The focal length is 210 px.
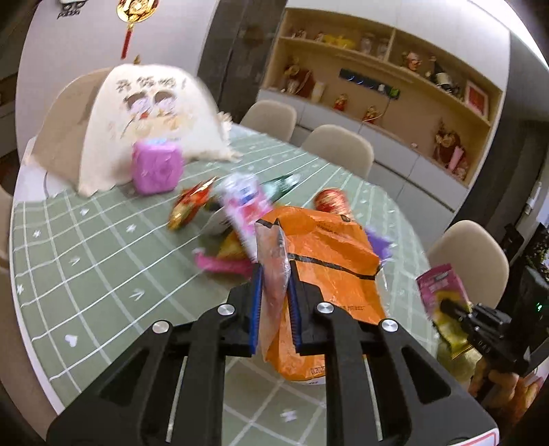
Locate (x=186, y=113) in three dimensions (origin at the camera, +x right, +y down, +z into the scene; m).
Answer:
(-0.199, -0.242, 0.413)

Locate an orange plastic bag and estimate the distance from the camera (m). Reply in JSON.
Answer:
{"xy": [329, 261], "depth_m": 0.170}

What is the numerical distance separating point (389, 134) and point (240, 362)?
4.544 ft

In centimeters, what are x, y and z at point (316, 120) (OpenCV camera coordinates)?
(30.2, -67.3, 131.1)

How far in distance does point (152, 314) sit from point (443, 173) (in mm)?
1487

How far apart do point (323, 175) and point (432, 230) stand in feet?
3.487

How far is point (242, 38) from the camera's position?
51.67 inches

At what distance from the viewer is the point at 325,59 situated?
1301 millimetres

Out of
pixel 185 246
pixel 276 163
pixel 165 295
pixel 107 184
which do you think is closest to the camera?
pixel 165 295

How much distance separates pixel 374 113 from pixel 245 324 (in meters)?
1.636

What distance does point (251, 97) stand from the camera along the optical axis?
1.522m

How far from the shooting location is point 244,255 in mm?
244

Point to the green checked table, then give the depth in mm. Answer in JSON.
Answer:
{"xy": [103, 261], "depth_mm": 194}

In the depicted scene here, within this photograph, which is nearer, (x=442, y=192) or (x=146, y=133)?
(x=146, y=133)

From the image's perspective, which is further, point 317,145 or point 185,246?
point 317,145

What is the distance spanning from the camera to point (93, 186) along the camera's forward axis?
0.278m

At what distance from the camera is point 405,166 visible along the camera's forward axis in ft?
3.645

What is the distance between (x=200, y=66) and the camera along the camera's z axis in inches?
64.32

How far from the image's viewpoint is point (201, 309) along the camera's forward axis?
0.198 metres
